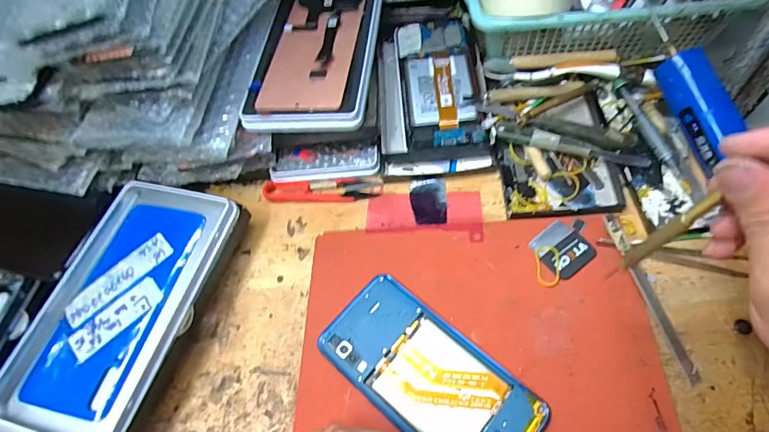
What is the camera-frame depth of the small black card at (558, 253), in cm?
33.5
